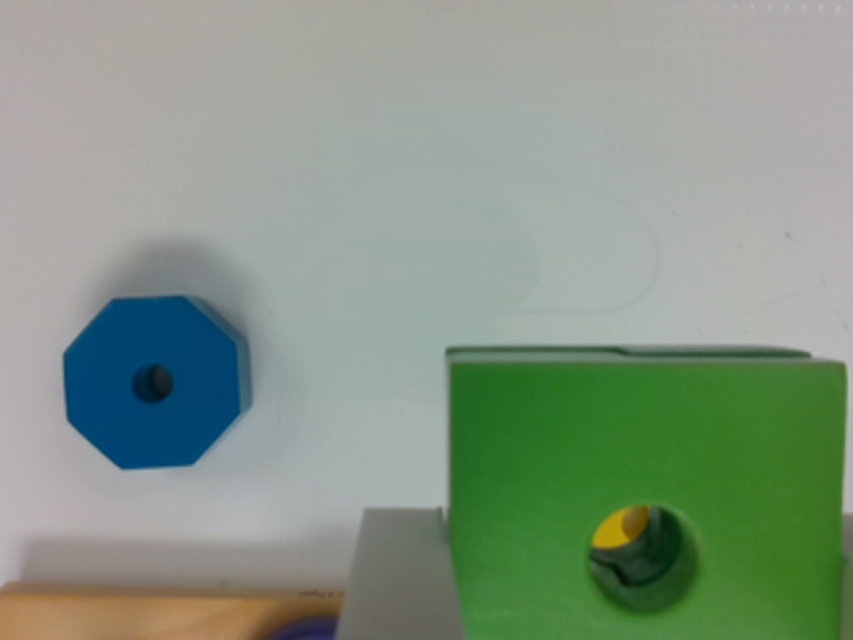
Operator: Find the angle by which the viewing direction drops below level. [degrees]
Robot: About 88 deg.
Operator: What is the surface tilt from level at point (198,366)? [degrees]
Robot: About 1 deg.
